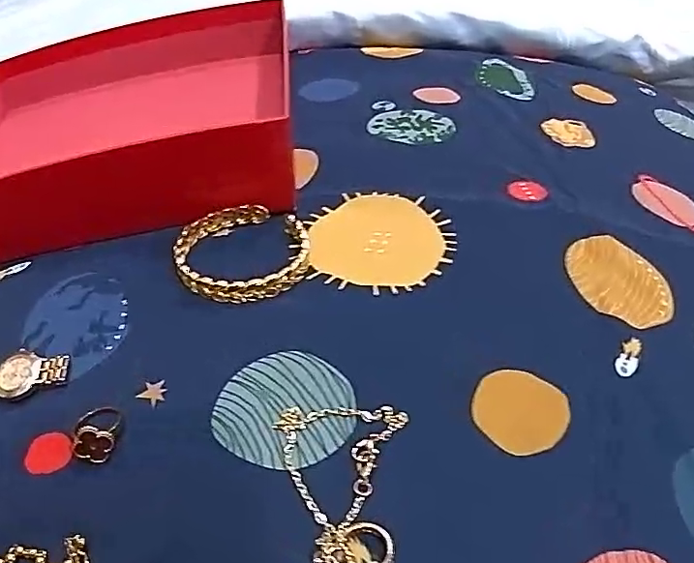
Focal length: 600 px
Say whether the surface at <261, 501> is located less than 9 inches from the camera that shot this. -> Yes.
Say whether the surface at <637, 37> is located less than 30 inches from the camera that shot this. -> Yes.
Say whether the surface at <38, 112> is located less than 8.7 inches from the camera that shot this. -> No.
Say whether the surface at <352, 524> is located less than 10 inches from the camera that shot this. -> Yes.
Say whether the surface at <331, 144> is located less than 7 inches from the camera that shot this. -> No.
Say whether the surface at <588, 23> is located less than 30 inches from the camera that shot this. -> Yes.
